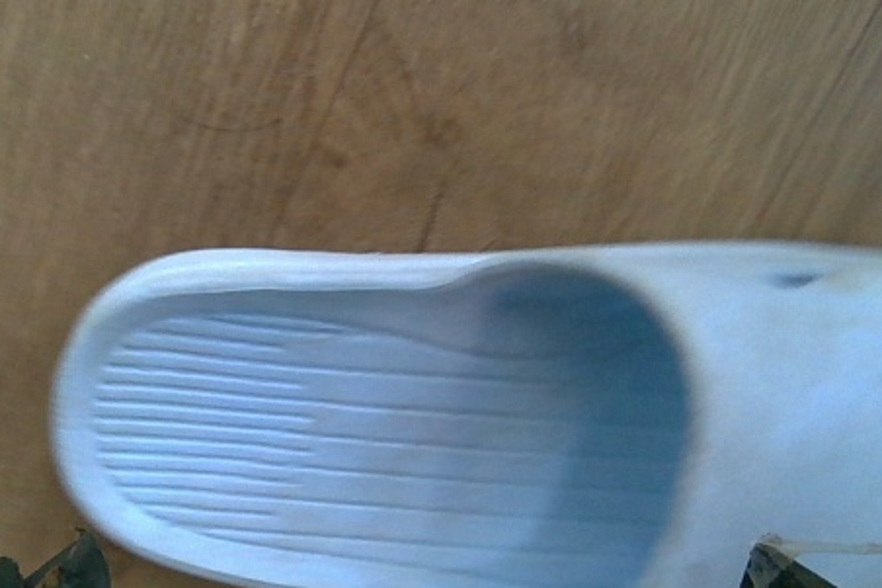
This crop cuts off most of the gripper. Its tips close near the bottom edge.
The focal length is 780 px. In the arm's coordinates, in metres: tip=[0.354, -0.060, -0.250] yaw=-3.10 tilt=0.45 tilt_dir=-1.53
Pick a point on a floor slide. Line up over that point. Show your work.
Floor slide: at (389, 438)
Where the gripper would land: (378, 458)
Gap right in the image: about 0.002 m
Gap up in the image: about 0.005 m
Image right, in the arm's axes = (cos(yaw), sin(yaw)) = (cos(-3.10), sin(-3.10)) = (-0.999, -0.042)
Image up, in the arm's axes = (-sin(yaw), cos(yaw)) = (0.042, -0.999)
Move = gap right * image right + gap up * image up = 0.002 * (-0.999, -0.042) + 0.005 * (0.042, -0.999) = (-0.002, -0.005) m
Goal = tip + move = (0.354, -0.060) + (-0.002, -0.005) = (0.352, -0.065) m
Length of the move = sqrt((-0.002)^2 + (-0.005)^2) = 0.005 m
Lined up already (within 0.02 m)? 0.005 < 0.02, so yes
